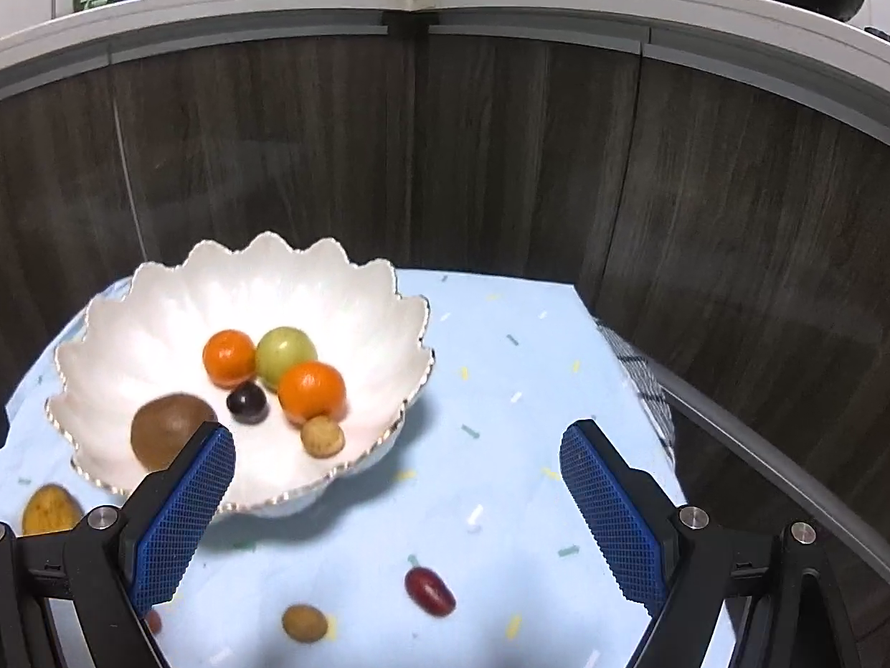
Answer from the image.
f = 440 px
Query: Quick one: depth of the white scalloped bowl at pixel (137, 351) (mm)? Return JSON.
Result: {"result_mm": 331}
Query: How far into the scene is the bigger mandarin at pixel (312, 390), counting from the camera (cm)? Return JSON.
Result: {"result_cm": 27.8}
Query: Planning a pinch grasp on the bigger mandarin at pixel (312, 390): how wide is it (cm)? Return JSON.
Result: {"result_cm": 4.5}
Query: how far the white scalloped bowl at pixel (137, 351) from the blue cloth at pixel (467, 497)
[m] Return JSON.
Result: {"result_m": 0.288}
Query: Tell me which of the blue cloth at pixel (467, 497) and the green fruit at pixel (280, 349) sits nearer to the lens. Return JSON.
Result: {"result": "blue cloth"}
